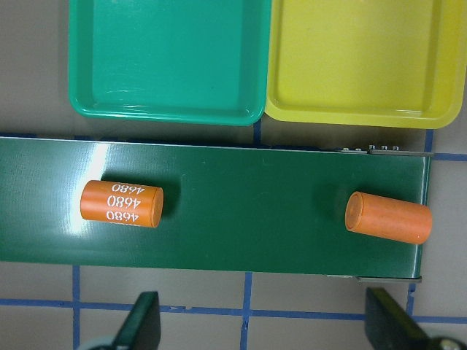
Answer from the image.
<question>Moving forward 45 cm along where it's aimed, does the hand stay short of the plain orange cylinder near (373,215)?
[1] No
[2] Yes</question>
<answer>[1]</answer>
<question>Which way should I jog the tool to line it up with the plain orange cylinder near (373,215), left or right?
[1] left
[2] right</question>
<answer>[2]</answer>
